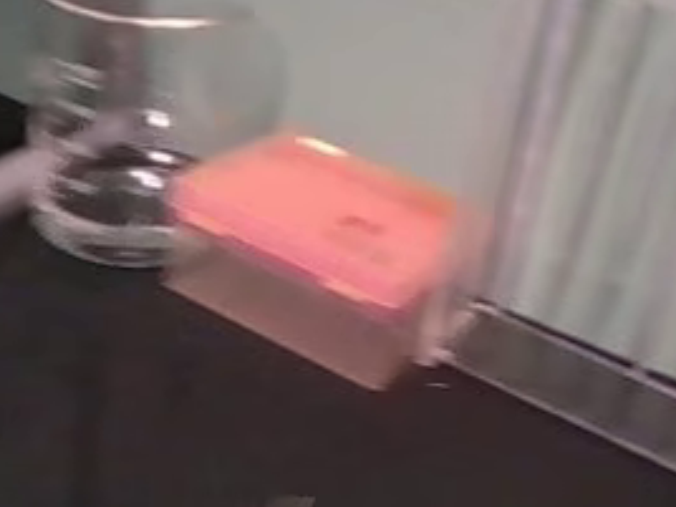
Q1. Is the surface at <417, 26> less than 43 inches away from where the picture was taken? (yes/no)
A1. yes

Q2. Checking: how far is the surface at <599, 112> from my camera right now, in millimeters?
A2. 408

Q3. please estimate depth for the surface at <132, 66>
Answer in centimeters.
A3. 41.1

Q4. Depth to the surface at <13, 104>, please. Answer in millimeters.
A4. 590

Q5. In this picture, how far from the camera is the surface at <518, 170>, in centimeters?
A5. 43.5

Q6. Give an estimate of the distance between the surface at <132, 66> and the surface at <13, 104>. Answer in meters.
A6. 0.206

